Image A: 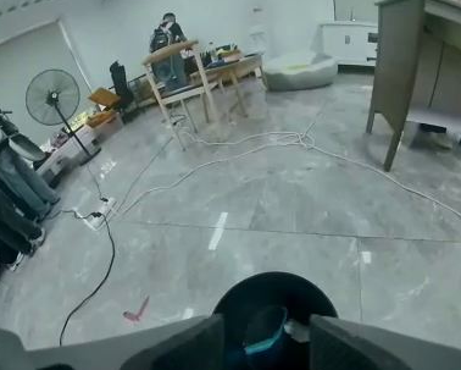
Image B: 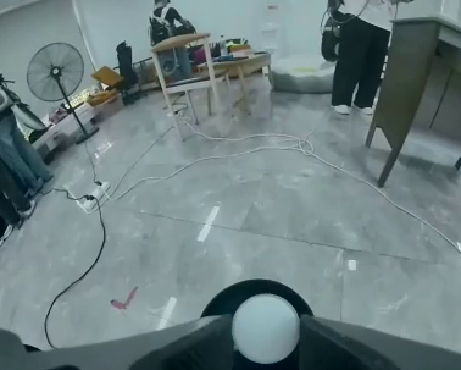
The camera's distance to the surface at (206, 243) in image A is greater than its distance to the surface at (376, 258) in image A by 10.4in.
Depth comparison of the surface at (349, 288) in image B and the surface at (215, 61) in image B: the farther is the surface at (215, 61) in image B.
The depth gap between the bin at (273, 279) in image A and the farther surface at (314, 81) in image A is 61.8in.
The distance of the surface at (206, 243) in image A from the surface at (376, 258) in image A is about 24.2in.
